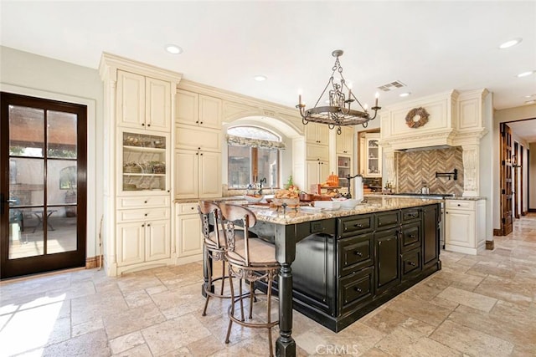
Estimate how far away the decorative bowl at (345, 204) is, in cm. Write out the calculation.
Edges: (333, 200), (360, 202)
True span ≈ 23.9 cm
Span in pixels = √((360 − 333)² + (202 − 200)²) = 27 px
Focal length ≈ 260 px
Distance from the camera = focal length × true span / span in pixels = 260 × 23.9 / 27 = 230.1 cm
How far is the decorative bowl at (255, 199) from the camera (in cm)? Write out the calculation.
Edges: (244, 198), (263, 198)
True span ≈ 19.5 cm
Span in pixels = 263 − 244 = 19 px
Distance from the camera = focal length × true span / span in pixels = 260 × 19.5 / 19 = 266.8 cm
